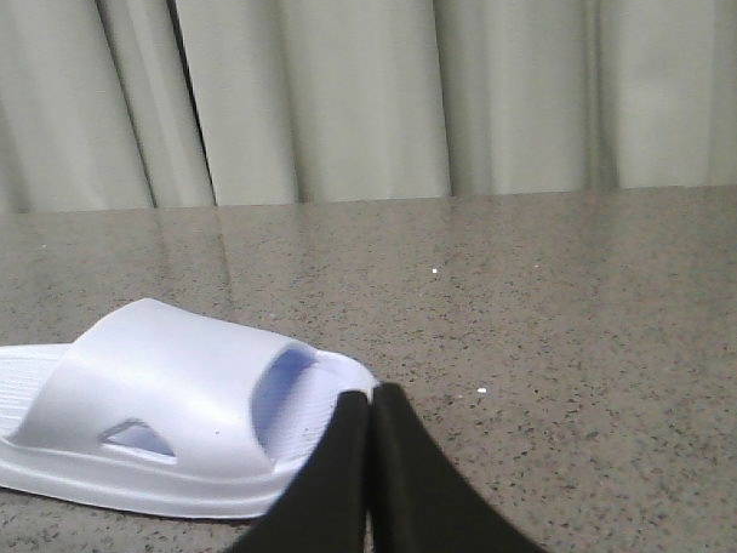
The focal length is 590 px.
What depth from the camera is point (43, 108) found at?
26.29 inches

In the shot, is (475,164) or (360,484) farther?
(475,164)

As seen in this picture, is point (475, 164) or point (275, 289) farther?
point (475, 164)

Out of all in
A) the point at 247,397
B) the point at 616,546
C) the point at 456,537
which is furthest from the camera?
the point at 247,397

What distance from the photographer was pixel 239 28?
0.598 meters

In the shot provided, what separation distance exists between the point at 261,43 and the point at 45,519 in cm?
49.5

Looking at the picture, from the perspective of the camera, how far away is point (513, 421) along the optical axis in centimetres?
26.9

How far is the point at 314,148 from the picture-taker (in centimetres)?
65.1

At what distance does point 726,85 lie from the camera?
0.565 m

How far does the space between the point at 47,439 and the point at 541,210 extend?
0.449m

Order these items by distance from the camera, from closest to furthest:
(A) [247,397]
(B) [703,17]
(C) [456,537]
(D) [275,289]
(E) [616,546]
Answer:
(C) [456,537], (E) [616,546], (A) [247,397], (D) [275,289], (B) [703,17]

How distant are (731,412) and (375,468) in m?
0.235

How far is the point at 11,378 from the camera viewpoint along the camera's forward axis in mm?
292

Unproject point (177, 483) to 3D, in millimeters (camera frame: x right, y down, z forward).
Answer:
(-72, 78, 226)

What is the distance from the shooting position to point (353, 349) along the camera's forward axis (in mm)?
342

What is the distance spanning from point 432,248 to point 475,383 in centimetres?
20.3

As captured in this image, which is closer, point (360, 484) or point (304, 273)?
point (360, 484)

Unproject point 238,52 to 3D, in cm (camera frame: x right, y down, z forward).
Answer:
(-13.3, -22.8, 60.7)

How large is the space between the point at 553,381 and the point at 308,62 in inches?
17.79

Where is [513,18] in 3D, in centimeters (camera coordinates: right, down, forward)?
(13.7, -24.4, 56.2)

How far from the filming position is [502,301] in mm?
384

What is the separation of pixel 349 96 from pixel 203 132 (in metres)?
0.165

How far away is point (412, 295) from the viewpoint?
404mm
